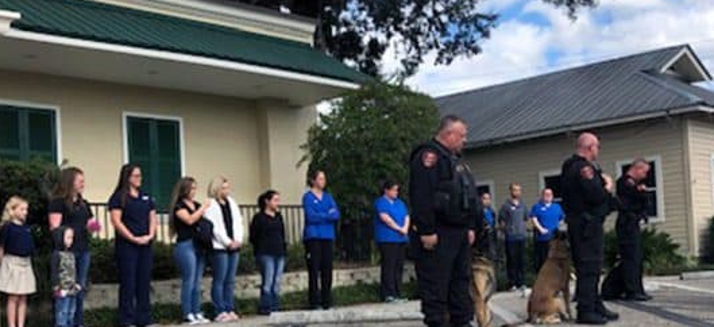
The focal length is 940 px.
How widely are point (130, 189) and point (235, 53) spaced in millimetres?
5222

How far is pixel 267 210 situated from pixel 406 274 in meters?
3.87

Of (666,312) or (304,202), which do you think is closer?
(666,312)

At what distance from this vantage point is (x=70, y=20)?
534 inches

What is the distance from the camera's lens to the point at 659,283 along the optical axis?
13.8 m

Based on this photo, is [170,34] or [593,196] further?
[170,34]

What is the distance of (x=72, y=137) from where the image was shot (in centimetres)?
1526

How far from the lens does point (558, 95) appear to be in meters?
25.1

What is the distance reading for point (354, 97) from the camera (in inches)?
638

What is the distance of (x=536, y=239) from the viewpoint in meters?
16.1

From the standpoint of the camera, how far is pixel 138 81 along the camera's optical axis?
1597 centimetres

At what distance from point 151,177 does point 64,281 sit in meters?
6.40

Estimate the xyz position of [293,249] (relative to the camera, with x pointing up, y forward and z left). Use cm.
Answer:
(-134, 1475, 99)

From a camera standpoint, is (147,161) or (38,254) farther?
(147,161)

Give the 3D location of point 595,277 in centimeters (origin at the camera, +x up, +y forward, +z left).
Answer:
(-105, 856, -221)

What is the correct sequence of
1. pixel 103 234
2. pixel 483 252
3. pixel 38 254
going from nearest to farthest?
1. pixel 483 252
2. pixel 38 254
3. pixel 103 234

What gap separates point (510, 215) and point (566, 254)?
699 cm

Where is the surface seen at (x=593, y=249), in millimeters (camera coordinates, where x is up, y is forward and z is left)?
(-795, 8582, -2187)

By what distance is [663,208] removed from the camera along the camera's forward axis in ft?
70.2

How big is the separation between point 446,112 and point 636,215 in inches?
753

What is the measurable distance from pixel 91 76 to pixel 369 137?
4606 millimetres

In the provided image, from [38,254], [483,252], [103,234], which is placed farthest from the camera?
[103,234]

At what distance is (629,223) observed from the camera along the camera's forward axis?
10.7 metres
